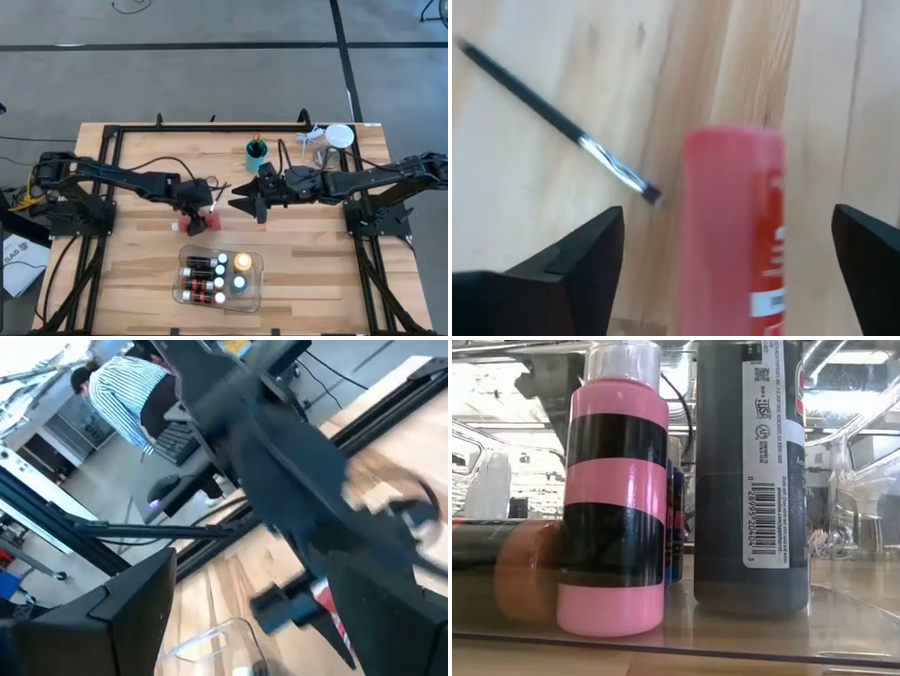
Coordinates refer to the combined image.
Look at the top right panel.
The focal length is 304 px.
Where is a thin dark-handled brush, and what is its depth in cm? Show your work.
Position in the image: (558, 121)
Edges: (457, 39), (661, 202)
Apparent size = sqrt((661 - 457)^2 + (202 - 39)^2) = 261 px
True size: about 14.3 cm
Depth = focal length * true size / apparent size = 304 * 14.3 / 261 = 16.7 cm
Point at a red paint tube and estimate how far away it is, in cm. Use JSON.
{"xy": [735, 224], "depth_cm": 12.1}
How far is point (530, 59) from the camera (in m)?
0.168
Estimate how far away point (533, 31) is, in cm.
17.1
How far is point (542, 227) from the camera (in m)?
0.158
